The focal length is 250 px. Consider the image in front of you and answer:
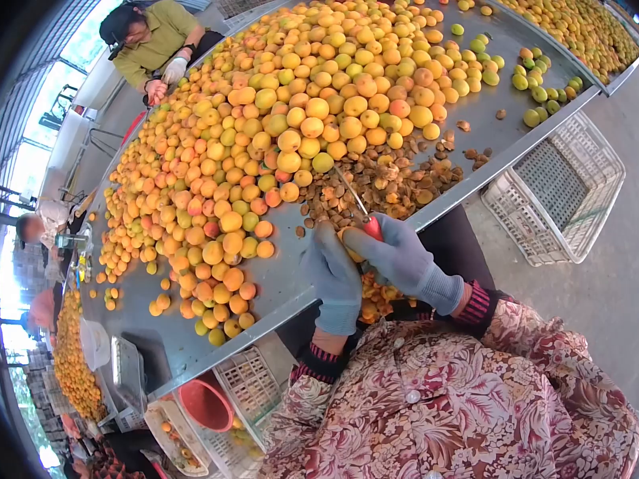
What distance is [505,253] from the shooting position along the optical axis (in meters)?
0.651

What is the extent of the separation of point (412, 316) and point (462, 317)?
0.150m

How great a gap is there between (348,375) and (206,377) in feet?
2.185

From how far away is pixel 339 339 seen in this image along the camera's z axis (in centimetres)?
28.5

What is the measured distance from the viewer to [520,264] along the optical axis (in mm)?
623

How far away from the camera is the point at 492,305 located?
0.211 meters

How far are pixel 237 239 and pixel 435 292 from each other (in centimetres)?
38.1

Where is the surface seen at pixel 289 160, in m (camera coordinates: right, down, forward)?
(-0.060, -0.151, 0.454)

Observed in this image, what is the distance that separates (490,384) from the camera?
137 mm

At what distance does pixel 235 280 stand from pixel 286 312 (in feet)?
0.459

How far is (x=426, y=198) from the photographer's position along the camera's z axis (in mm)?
385

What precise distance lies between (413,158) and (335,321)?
0.337 metres

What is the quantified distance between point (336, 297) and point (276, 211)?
287 mm

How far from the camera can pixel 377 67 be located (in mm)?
427

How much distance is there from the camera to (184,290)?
1.669 feet

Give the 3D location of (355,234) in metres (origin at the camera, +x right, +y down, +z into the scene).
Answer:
(0.037, -0.005, 0.249)

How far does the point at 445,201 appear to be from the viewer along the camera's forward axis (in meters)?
0.351

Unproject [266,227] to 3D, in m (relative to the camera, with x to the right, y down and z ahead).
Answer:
(-0.107, -0.024, 0.488)
